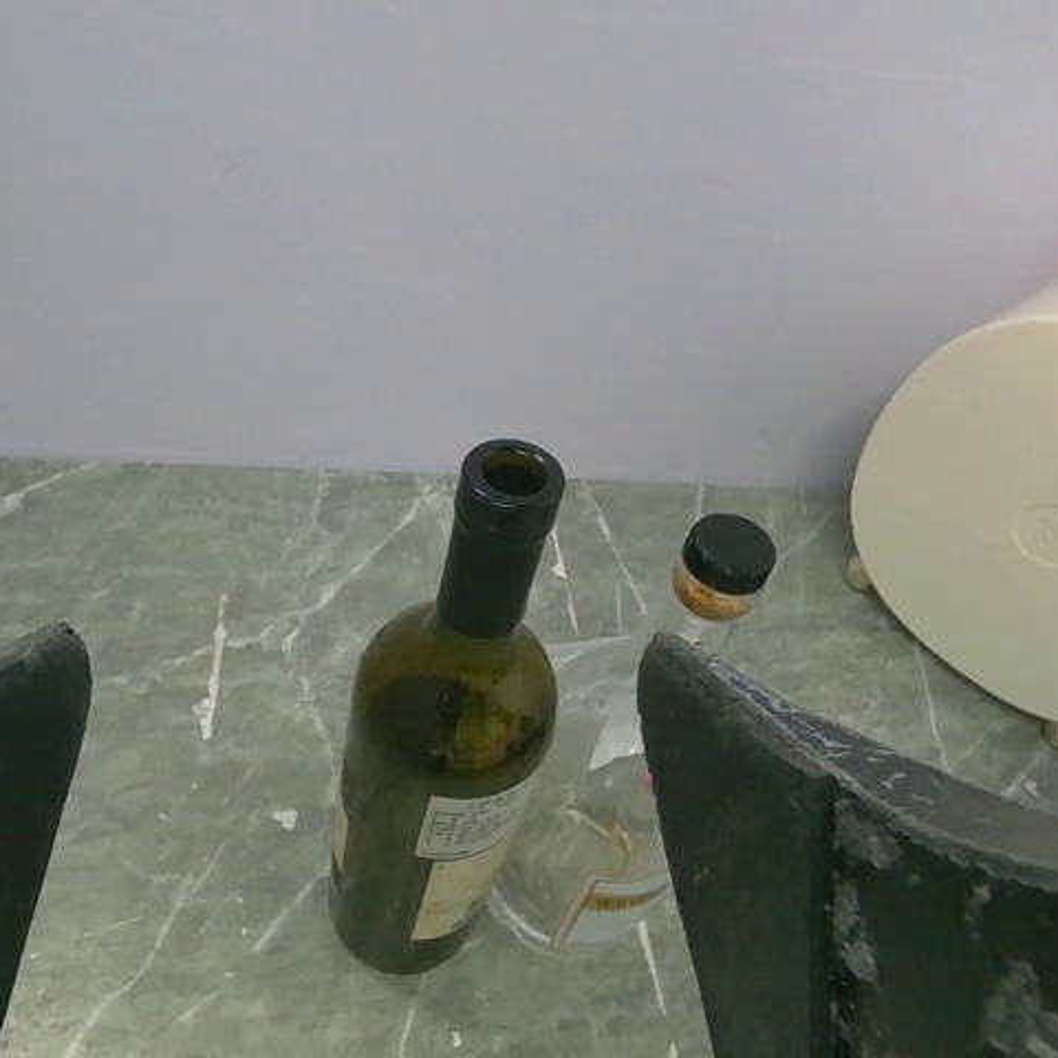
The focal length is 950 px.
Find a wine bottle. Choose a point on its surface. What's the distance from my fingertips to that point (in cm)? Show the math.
Where the fingertips would meet: at (359, 647), depth ≈ 14.9 cm
Wine bottle: at (457, 682), depth ≈ 31.2 cm
Ahead = object depth − fingertip depth = 31.2 − 14.9 = 16.3 cm
Right of the fingertips ≈ 2.5 cm
Down from the fingertips ≈ 3.1 cm
Distance = √(ahead² + right² + down²) = √(16.3² + 2.5² + 3.1²) = 16.8 cm
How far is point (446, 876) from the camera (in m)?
0.367
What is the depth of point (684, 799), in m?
0.127
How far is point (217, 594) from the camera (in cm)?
59.7
